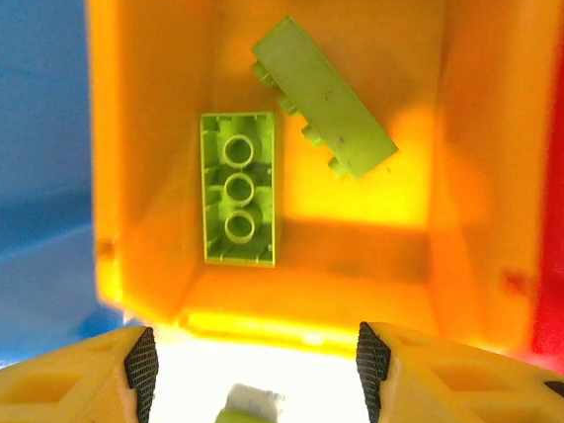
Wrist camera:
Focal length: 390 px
The green lego at x=291, y=64 is approximately 2 cm in width.
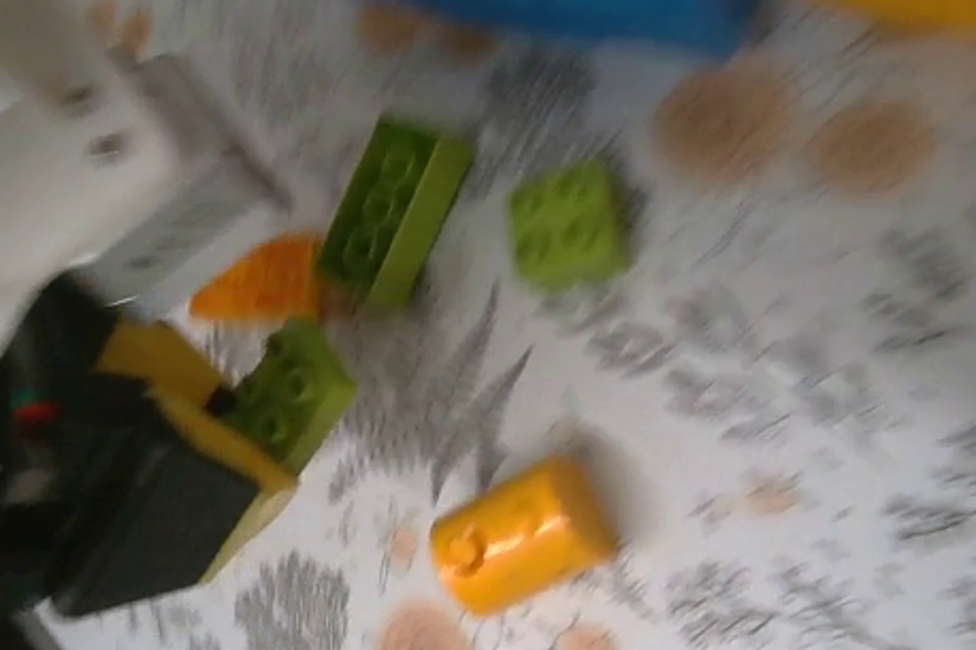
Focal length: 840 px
The green block at x=412, y=171 is approximately 4 cm in width.
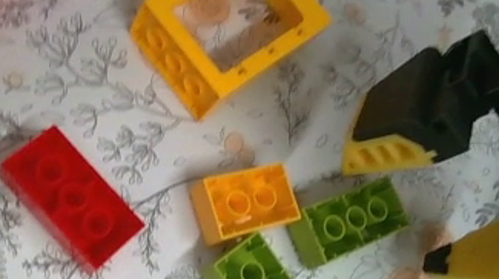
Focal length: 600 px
The red two-by-four brick at x=48, y=173 is approximately 3 cm in width.
